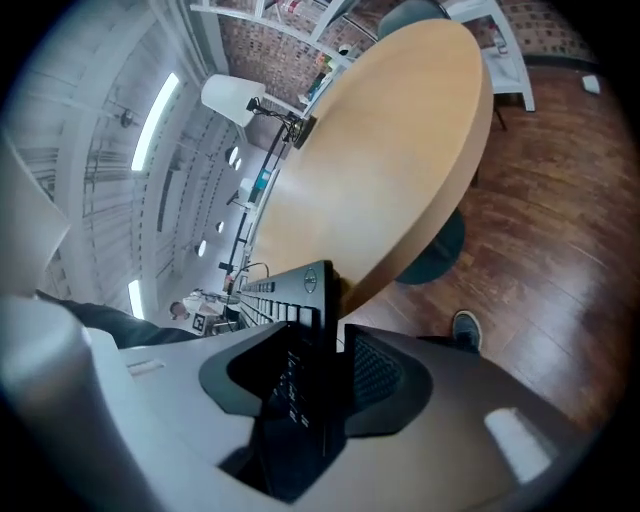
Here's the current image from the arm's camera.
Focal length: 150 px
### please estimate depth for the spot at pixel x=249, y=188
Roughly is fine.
About 214 centimetres

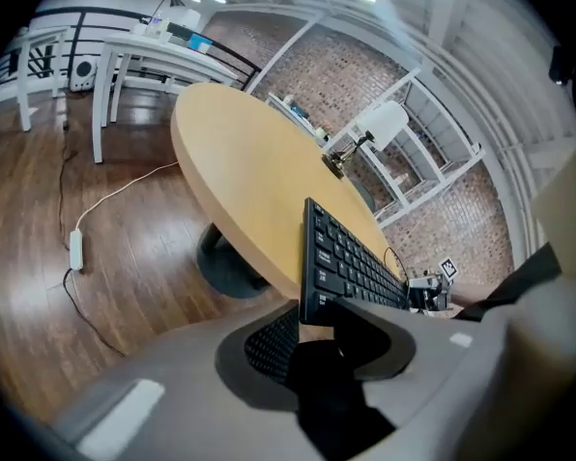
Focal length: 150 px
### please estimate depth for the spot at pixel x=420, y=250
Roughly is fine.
About 173 centimetres

